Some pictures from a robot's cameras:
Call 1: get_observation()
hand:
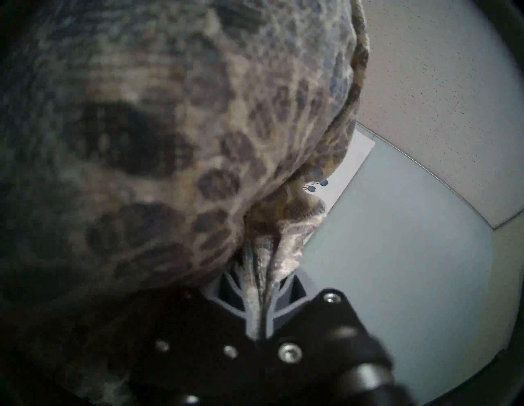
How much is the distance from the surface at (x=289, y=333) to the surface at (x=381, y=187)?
About 127.7 centimetres apart.
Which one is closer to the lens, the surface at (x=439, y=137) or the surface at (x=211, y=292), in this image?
The surface at (x=211, y=292), by the look of it.
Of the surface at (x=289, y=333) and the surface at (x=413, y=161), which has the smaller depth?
The surface at (x=289, y=333) is nearer.
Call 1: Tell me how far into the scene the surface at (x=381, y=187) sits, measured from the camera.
About 111.6 centimetres from the camera.
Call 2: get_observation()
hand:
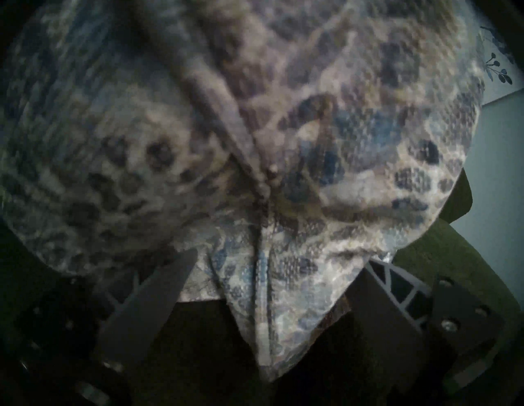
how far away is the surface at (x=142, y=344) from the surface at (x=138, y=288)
It comes to 2.2 centimetres.
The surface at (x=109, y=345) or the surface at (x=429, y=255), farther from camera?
That would be the surface at (x=429, y=255).
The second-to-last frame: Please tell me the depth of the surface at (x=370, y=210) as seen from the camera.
Looks like 103.7 centimetres.
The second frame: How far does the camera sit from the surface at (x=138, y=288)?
7.0 centimetres from the camera.
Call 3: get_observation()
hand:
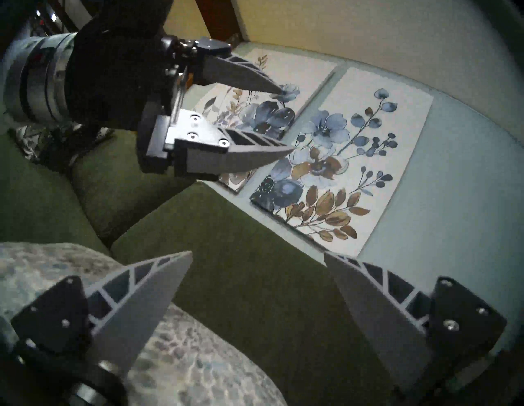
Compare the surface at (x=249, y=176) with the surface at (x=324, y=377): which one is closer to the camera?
That's the surface at (x=324, y=377).
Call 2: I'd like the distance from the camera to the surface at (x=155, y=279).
Its depth is about 7.8 centimetres.
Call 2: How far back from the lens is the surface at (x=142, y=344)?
It's about 6.6 centimetres away.
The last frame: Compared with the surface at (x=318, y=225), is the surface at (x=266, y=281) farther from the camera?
no
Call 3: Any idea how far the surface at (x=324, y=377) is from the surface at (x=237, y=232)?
I get 46.0 centimetres.
